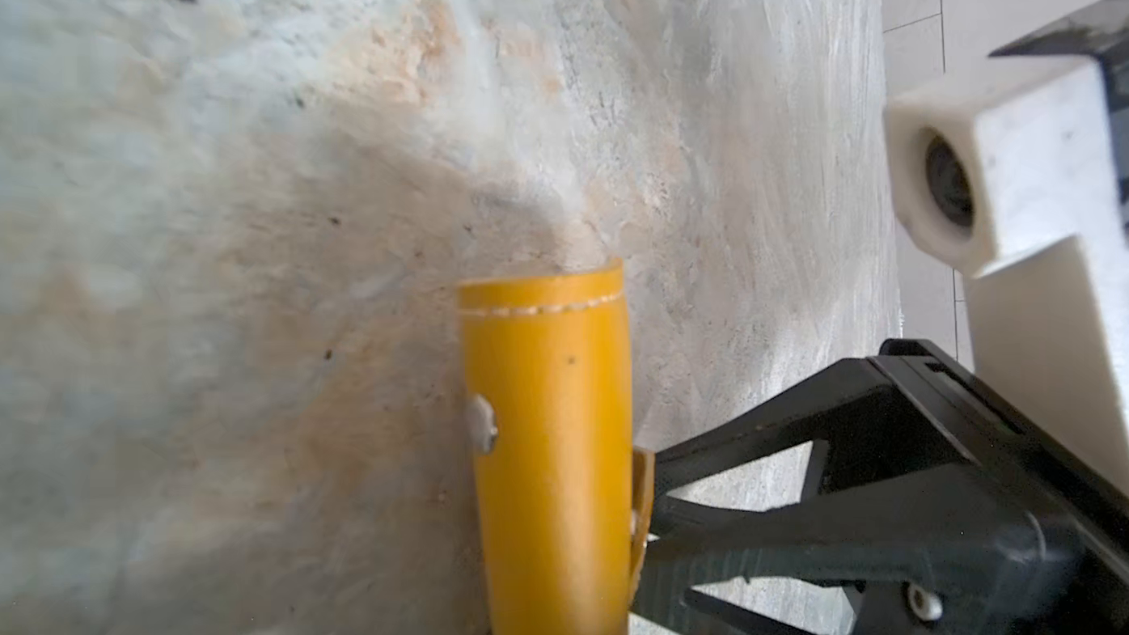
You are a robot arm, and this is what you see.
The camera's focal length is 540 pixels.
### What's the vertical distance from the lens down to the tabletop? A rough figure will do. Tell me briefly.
The camera is at 4 inches.

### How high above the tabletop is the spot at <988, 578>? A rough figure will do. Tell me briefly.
Its height is 3 inches.

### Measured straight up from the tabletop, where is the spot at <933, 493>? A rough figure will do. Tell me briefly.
It's 3 inches up.

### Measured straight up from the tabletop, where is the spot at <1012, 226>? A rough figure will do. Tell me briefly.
Its height is 4 inches.

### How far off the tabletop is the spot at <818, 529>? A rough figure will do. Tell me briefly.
Its height is 2 inches.

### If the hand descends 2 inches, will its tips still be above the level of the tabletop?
nope

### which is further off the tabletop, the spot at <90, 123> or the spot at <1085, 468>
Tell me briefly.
It's the spot at <1085, 468>.

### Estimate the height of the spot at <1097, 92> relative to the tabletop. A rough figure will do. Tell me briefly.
It's 4 inches up.

